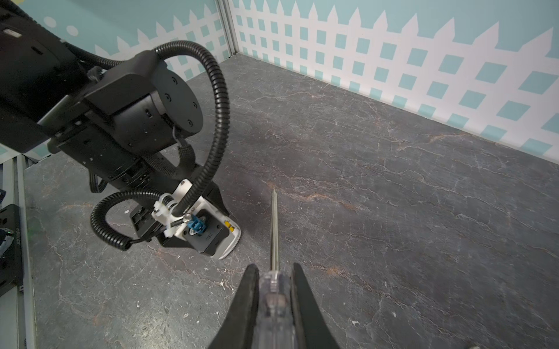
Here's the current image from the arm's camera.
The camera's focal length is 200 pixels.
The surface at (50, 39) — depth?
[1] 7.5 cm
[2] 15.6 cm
2
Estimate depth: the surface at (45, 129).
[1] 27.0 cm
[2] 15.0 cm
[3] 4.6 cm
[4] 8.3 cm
2
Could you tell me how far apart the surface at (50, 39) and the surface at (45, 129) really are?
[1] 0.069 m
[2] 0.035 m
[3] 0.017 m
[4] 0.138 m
1
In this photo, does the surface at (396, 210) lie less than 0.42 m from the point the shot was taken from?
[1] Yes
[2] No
1
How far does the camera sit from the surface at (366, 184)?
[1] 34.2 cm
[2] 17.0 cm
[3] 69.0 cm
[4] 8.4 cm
1
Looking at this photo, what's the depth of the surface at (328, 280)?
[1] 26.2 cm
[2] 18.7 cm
1
